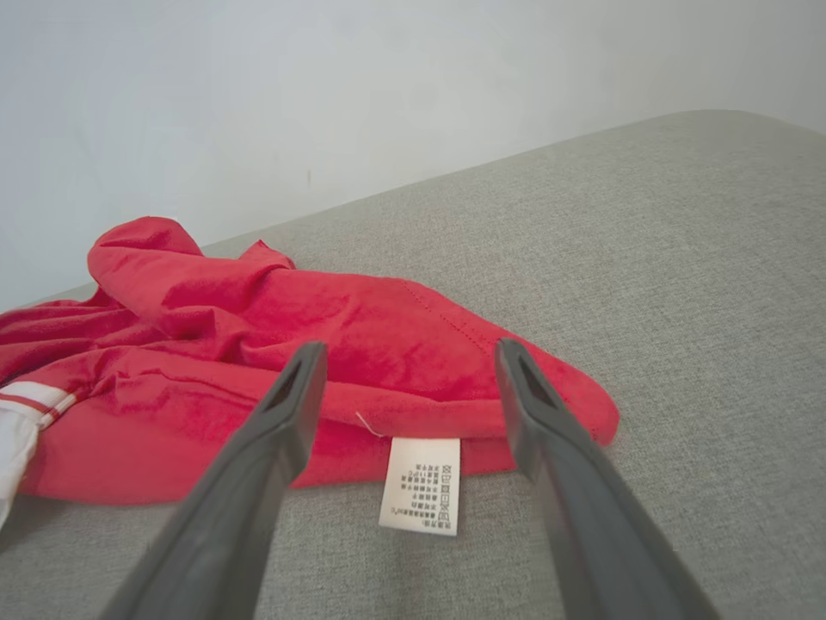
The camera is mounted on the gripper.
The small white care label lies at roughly 6.0 inches from the camera.
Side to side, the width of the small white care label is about 1.1 inches.
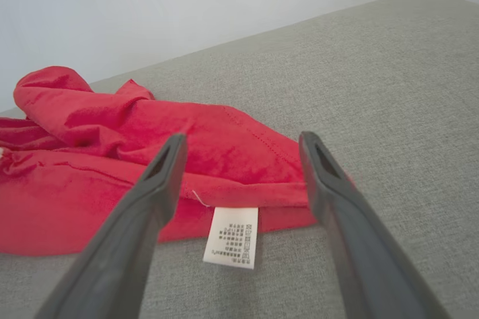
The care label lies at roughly 6.3 inches from the camera.
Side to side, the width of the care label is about 1.1 inches.
